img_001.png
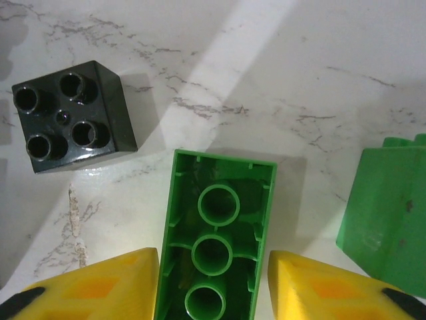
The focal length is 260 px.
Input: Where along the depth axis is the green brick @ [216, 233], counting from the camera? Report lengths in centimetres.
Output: Its depth is about 8.3 cm.
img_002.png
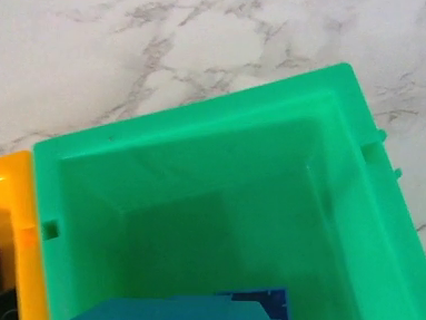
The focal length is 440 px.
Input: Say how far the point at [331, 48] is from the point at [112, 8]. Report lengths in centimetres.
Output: Just about 13.7 cm.
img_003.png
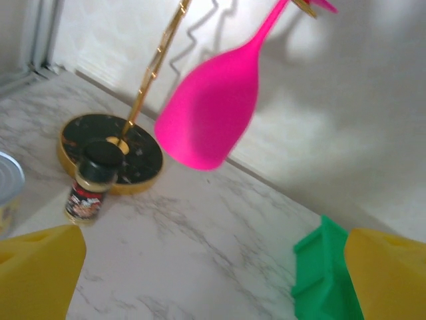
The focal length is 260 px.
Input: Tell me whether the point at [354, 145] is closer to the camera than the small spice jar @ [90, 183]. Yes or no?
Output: no
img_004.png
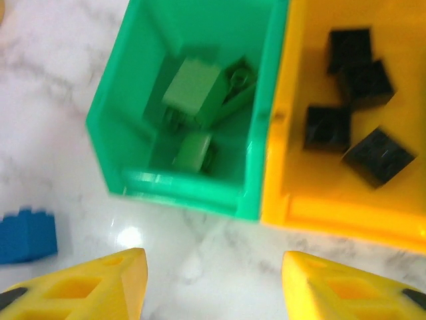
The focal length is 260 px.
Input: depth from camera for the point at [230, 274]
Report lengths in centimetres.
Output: Maybe 20.1 cm.
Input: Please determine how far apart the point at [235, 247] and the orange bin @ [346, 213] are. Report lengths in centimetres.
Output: About 8.7 cm.
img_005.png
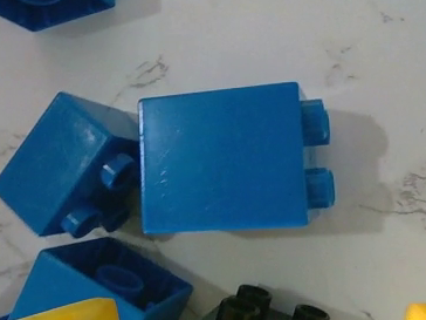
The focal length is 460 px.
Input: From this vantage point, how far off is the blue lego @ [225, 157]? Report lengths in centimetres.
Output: Maybe 10.3 cm.
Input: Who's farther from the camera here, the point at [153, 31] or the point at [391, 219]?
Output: The point at [153, 31], by depth.
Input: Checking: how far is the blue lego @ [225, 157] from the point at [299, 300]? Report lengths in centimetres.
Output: Close to 5.1 cm.
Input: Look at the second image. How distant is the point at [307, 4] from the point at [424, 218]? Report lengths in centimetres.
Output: The distance is about 13.6 cm.
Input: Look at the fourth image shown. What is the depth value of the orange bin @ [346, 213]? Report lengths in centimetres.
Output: Approximately 15.6 cm.
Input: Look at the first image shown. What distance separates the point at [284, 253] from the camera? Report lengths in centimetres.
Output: The camera is 8.6 cm from the point at [284, 253].
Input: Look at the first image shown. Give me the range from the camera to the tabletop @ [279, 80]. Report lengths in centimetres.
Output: Roughly 9.9 cm from the viewpoint.
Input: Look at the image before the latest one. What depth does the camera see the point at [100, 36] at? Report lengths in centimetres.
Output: About 30.6 cm.
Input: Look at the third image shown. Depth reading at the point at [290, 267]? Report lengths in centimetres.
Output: Somewhere near 43.7 cm.
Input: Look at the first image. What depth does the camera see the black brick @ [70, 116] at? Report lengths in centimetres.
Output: Its depth is about 8.6 cm.
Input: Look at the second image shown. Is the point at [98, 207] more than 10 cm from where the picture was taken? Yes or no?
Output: yes
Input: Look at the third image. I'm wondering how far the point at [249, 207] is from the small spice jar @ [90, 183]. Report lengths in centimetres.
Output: Just about 31.2 cm.
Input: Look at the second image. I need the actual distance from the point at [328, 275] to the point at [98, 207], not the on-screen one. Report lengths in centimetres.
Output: Straight line: 11.0 cm.
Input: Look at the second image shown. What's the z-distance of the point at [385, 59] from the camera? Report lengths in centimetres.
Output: I'd say 24.5 cm.
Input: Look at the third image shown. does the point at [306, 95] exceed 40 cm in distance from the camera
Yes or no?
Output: yes
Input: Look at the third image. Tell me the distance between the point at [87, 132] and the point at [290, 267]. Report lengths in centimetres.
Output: They're about 38.8 cm apart.
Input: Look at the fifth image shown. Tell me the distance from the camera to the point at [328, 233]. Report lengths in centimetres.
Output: The camera is 12.5 cm from the point at [328, 233].
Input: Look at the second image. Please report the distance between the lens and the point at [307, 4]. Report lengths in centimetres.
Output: It's roughly 26.3 cm from the lens.
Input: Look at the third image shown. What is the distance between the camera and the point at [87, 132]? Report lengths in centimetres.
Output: It's about 37.7 cm away.
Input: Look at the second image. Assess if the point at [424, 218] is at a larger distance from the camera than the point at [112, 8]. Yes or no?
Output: no
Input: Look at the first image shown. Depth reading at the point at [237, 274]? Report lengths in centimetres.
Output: Around 9.5 cm.
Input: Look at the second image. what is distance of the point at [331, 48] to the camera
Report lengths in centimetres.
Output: The point at [331, 48] sits about 25.1 cm away.
